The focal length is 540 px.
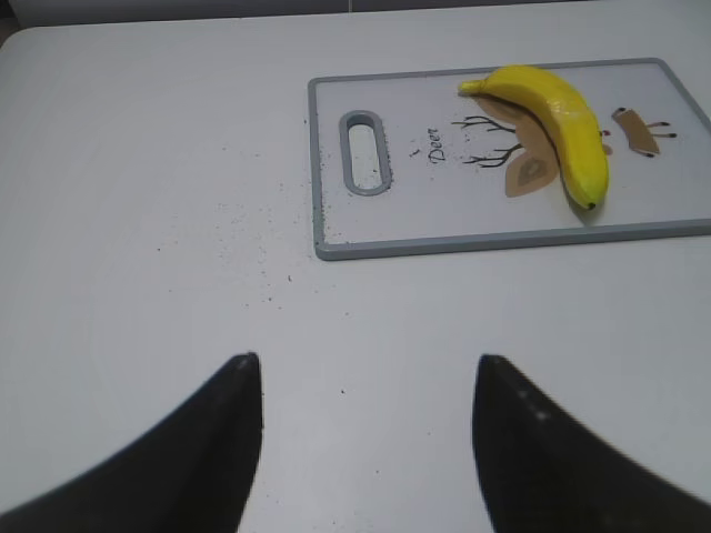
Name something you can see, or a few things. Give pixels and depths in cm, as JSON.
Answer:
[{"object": "board", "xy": [444, 212], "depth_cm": 44.4}, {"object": "white table", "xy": [239, 222], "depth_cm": 45.3}]

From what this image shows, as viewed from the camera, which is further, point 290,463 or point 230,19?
point 230,19

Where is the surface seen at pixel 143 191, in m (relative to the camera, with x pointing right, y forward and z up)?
(-0.187, 0.480, 0.052)

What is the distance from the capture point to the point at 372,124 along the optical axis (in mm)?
517

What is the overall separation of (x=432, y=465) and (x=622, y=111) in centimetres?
37.4

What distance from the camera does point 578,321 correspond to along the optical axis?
0.379 metres

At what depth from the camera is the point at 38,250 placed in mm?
444

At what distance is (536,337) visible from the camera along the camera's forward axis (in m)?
0.374

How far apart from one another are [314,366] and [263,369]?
0.035 m

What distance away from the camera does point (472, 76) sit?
0.553 meters

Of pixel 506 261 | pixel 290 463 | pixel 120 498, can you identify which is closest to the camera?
pixel 120 498

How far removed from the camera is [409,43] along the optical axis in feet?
1.965

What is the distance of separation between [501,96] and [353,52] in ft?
0.579

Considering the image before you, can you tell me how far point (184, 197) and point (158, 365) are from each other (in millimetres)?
160

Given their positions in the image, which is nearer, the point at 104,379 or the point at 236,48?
the point at 104,379

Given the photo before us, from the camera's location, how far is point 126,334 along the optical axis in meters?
0.392

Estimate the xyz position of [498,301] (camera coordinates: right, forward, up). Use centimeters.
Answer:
(10.1, 39.3, -3.6)

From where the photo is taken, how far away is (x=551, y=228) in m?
0.426
